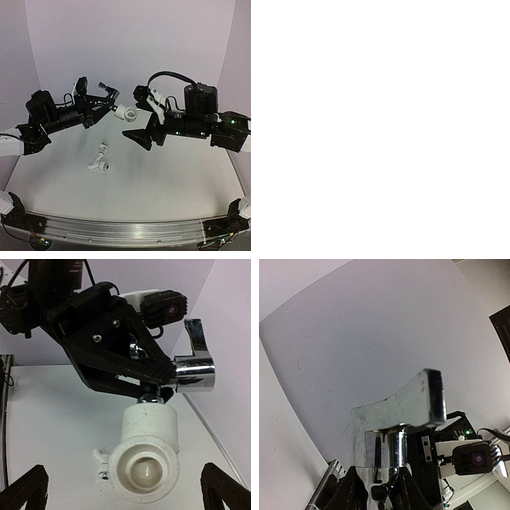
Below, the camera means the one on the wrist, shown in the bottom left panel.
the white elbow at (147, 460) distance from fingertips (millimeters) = 15
